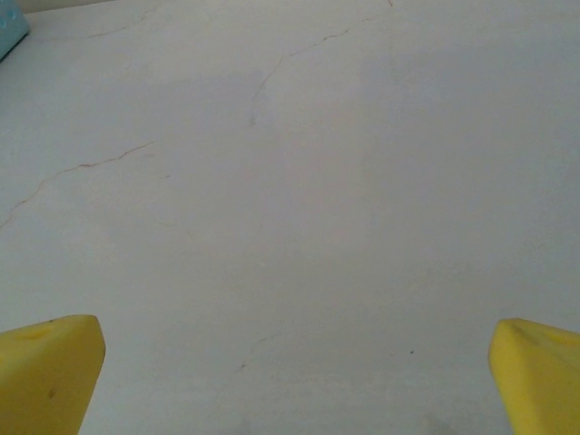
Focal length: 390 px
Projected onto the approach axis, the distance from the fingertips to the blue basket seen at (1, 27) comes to 11.6 inches.
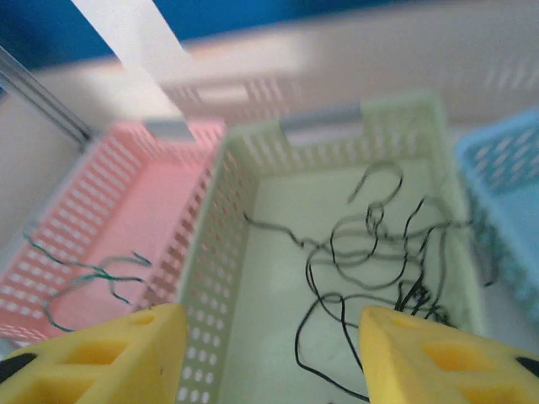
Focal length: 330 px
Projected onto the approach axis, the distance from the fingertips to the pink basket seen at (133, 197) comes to 14.4 inches.
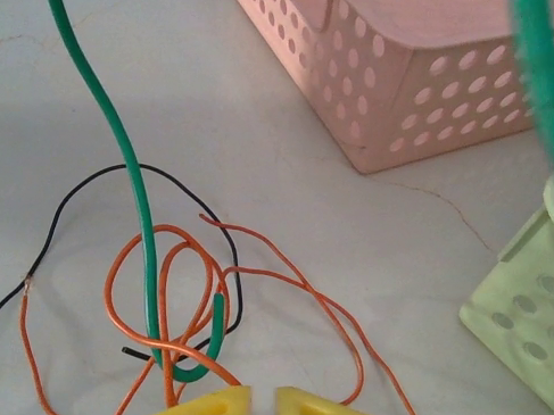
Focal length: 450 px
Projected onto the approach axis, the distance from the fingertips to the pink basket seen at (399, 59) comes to 4.7 inches.
